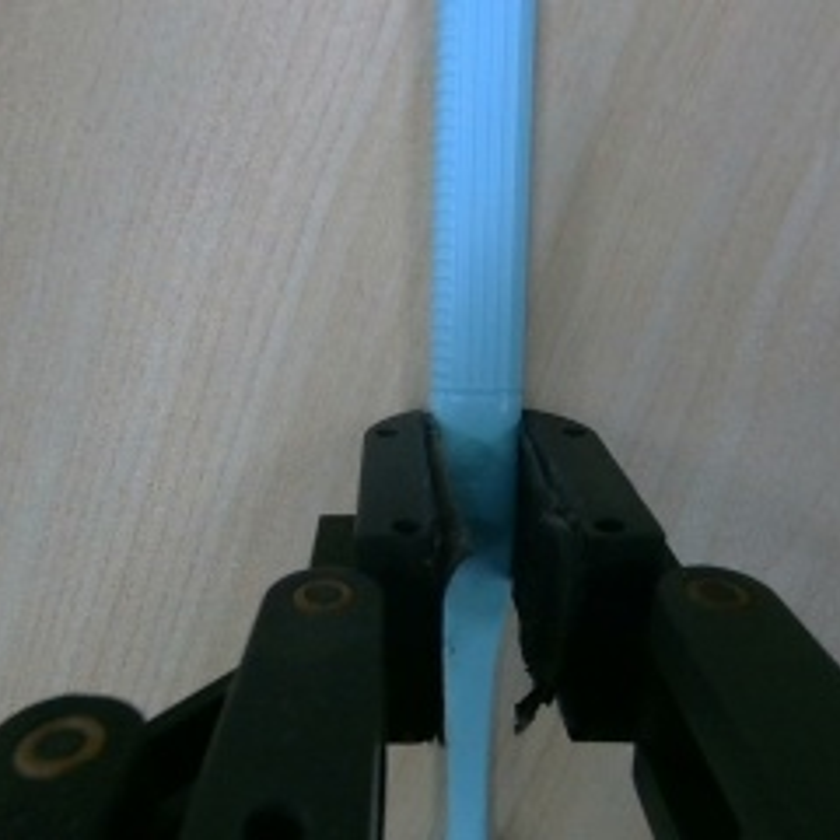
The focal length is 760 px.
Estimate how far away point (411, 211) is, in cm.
10.0
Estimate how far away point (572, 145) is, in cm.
9.9
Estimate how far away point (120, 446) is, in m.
0.110
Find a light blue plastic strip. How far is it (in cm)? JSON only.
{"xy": [484, 229], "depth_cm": 8.7}
